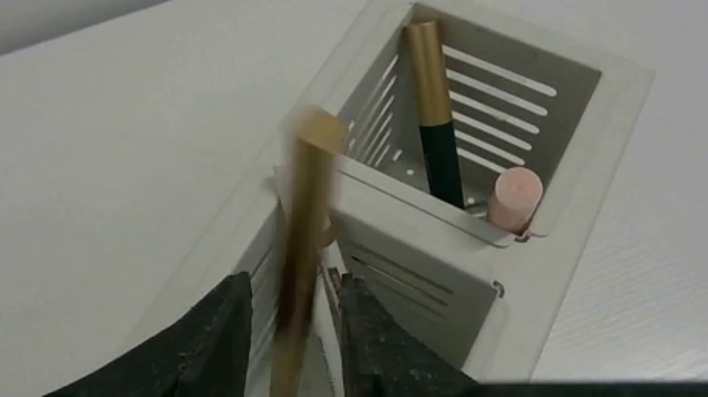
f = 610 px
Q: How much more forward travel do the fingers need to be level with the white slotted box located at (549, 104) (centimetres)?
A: 10.3
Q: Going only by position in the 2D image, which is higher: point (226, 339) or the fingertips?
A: the fingertips
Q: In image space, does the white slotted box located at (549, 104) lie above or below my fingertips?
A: above
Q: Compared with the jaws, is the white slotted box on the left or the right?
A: right
